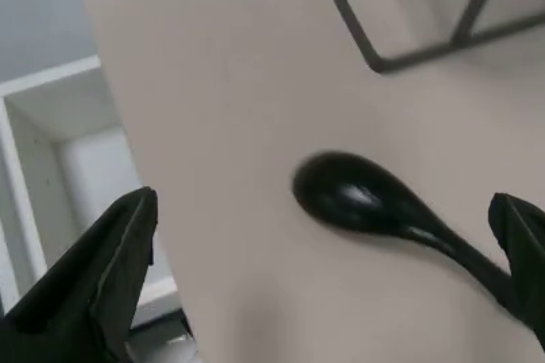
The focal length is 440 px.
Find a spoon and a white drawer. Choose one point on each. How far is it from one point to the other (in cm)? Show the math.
Spoon: at (347, 190), depth ~ 19.3 cm
White drawer: at (47, 153), depth ~ 60.5 cm
Offset in the image plane ~ 37.7 cm
Depth offset = 60.5 - 19.3 = 41.2 cm
Straight-line distance = sqrt(offset in the image plane**2 + depth offset**2) = sqrt(37.7**2 + 41.2**2) = 55.8 cm
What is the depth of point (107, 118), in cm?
63.1
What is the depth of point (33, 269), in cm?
47.0
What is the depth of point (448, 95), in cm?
22.5
